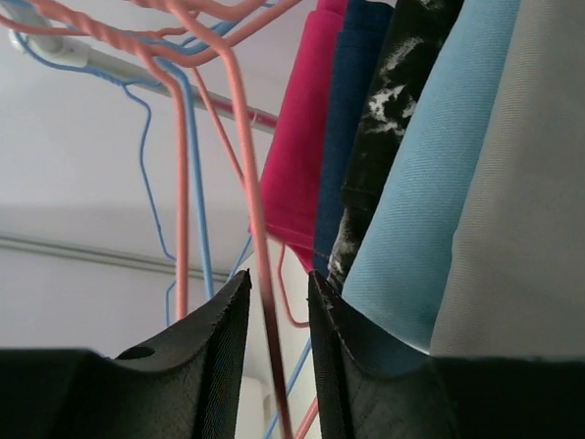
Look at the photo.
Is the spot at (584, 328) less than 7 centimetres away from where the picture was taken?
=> no
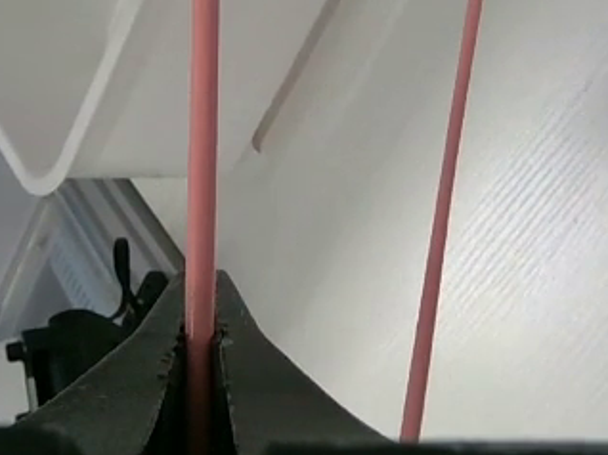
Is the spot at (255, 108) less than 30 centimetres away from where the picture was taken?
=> no
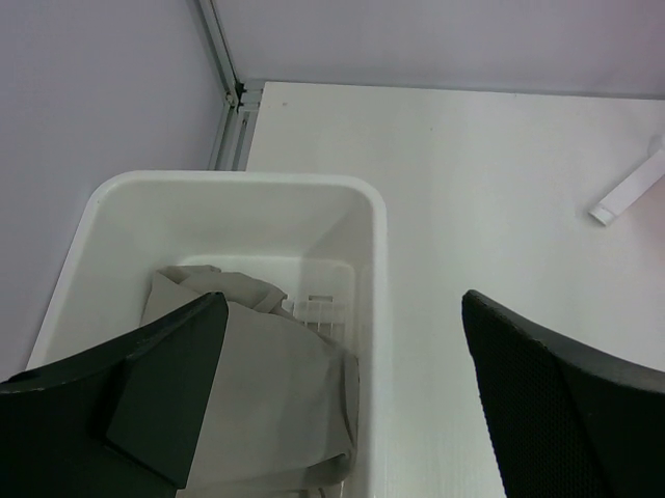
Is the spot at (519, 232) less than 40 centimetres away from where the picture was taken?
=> no
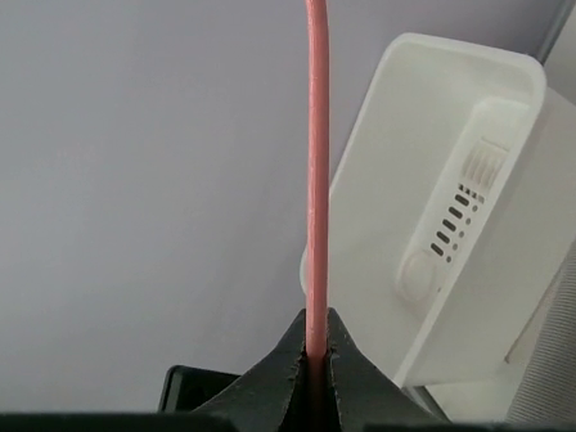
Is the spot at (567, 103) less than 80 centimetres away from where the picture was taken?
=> yes
